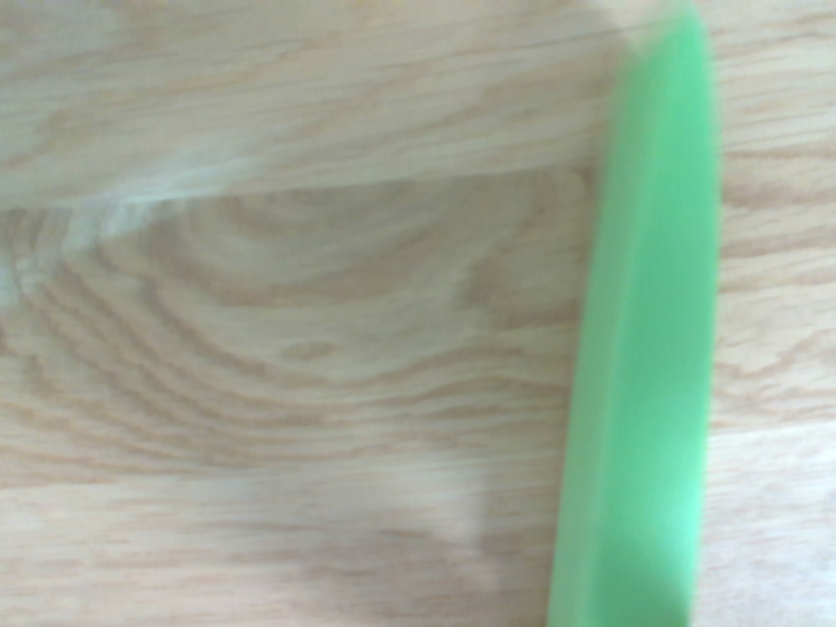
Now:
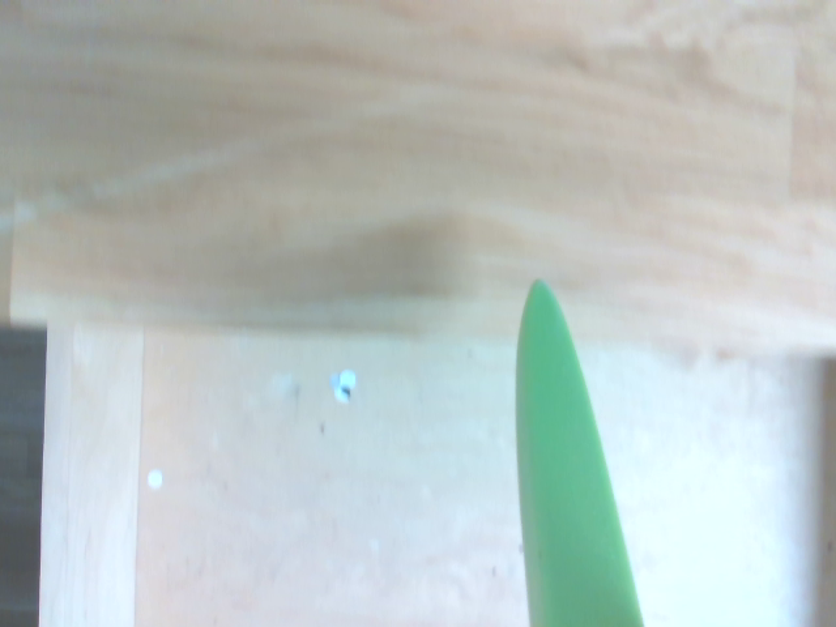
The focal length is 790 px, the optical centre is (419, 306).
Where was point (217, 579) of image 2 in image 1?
out of view
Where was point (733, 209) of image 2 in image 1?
out of view
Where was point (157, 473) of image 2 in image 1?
out of view
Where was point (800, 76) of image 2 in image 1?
out of view
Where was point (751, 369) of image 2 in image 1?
out of view
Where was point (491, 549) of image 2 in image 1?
out of view
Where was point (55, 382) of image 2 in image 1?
out of view
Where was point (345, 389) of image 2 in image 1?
out of view
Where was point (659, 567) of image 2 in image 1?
out of view
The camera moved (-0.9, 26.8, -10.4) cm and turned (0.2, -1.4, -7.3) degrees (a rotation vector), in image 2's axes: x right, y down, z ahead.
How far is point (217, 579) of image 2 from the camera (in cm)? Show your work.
In image 1: out of view, so can't triangulate
Estimated depth ≈ 44.8 cm
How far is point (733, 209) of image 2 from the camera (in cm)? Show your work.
In image 1: out of view, so can't triangulate
Estimated depth ≈ 25.4 cm
